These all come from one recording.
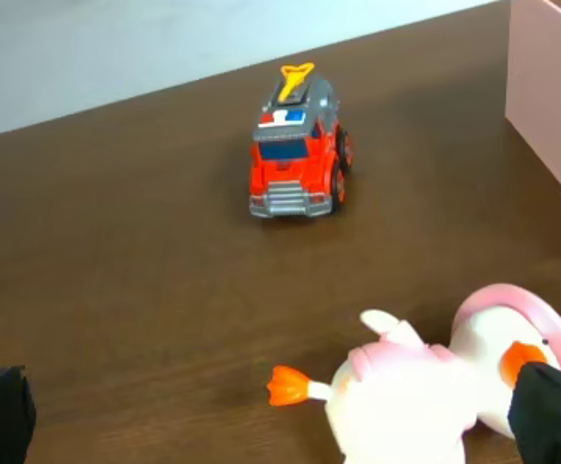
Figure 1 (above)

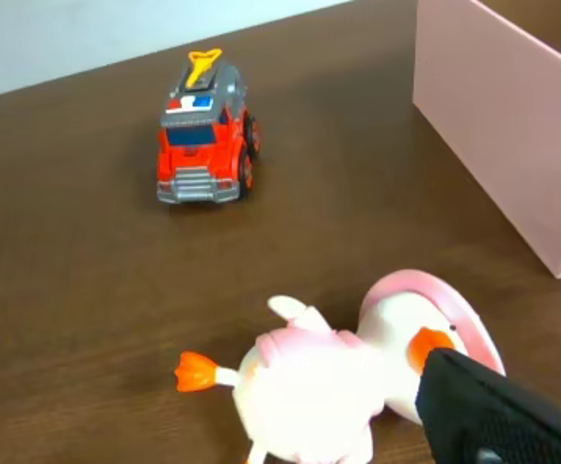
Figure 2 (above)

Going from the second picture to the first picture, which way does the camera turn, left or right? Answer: left
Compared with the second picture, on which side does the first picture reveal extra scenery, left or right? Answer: left
